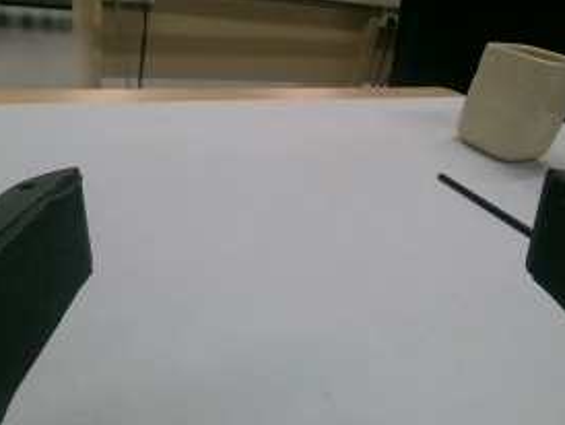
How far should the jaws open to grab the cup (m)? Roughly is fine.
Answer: 0.10 m
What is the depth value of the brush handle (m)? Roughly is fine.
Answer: 0.37 m
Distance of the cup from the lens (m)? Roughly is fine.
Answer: 0.44 m
